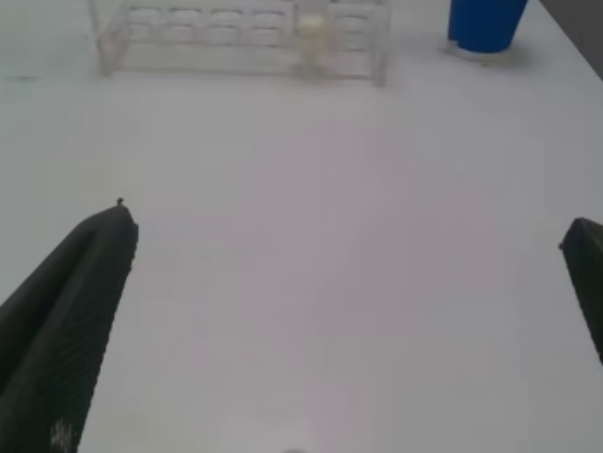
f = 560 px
<question>Any idea how far the spot at pixel (28,92) is from the spot at pixel (366,217), in m?</question>
<answer>Best guess: 0.294 meters.</answer>
<question>Give me the direct distance from the spot at pixel (37,261) to the spot at pixel (470,391). In m, please.</question>
<answer>Roughly 0.241 meters in a straight line.</answer>
<question>What distance separates the spot at pixel (37,261) from the camera, in m?</question>
<answer>0.315 meters from the camera.</answer>
<question>what depth is the spot at pixel (532,176) at
In m, please.</question>
<answer>It's roughly 0.389 meters from the lens.</answer>
